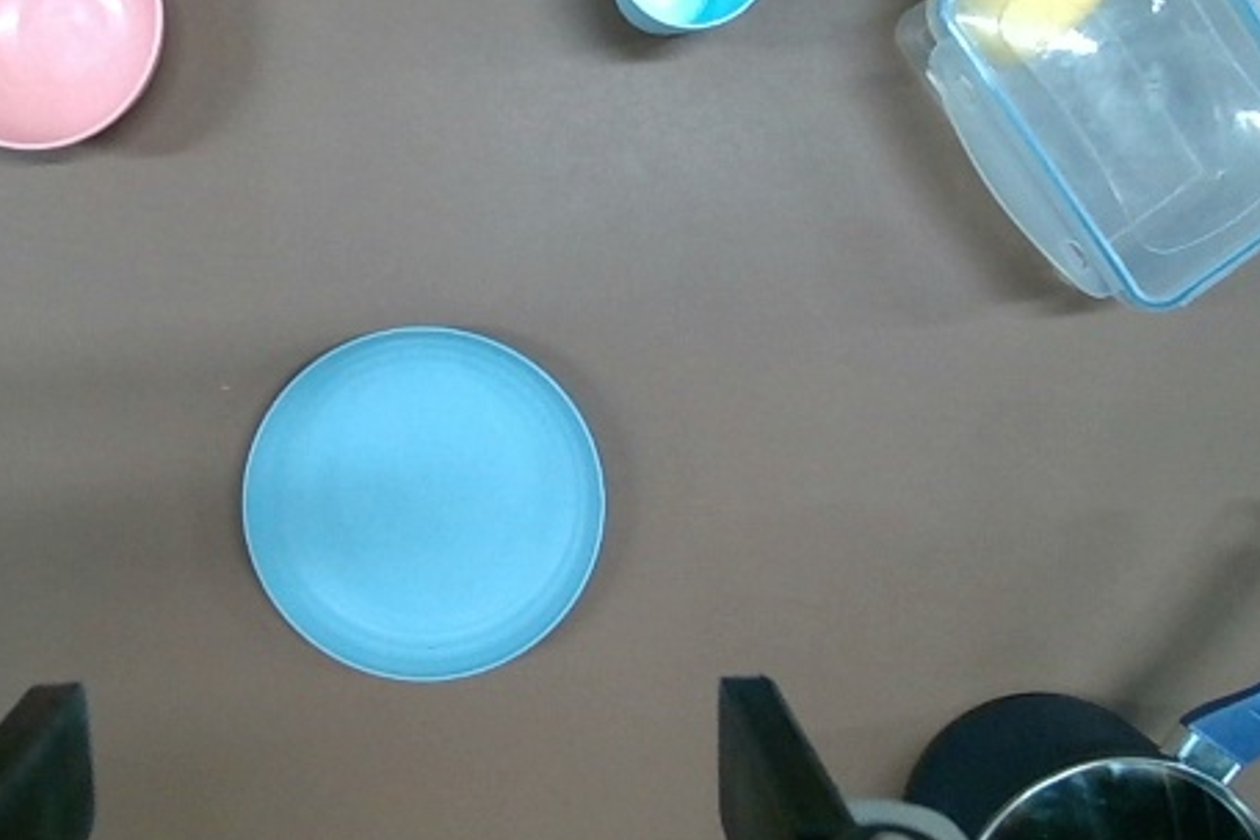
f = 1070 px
the blue plate located at [421, 504] width estimate:
20.5 cm
the blue plate located at [421, 504] observed depth:
60.8 cm
